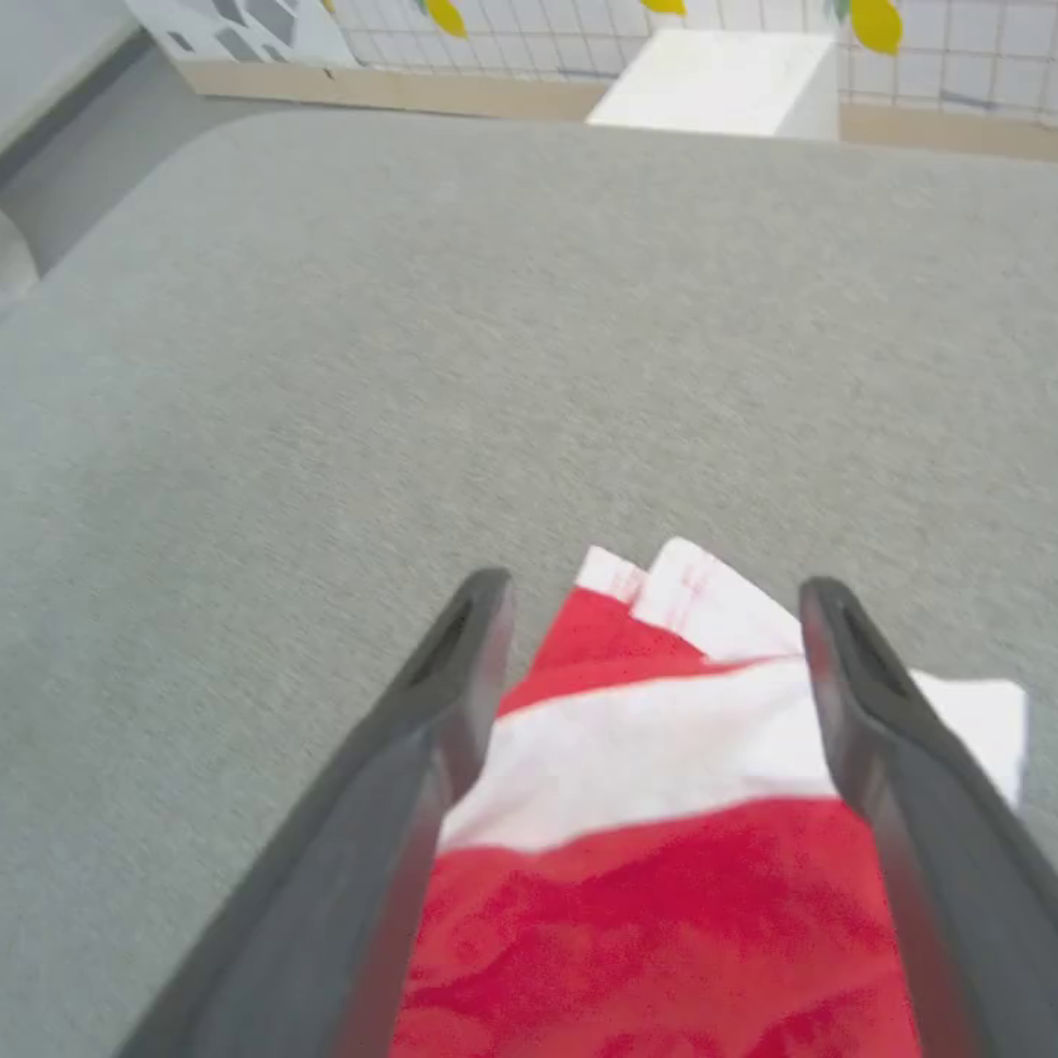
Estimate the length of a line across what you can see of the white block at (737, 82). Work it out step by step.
True size ≈ 23.7 cm
Endpoints: (620, 76), (837, 88)
Size in pixels = √((837 − 620)² + (88 − 76)²) = 217 px
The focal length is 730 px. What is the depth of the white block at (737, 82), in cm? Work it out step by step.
Distance = focal length × true size ÷ size in pixels = 730 × 23.7 ÷ 217 = 79.7 cm
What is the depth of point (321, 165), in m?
0.445
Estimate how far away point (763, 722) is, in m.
0.190
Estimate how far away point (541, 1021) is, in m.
0.180
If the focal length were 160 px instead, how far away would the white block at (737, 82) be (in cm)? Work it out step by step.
Distance = focal length × true size ÷ size in pixels = 160 × 23.7 ÷ 217 = 17.5 cm
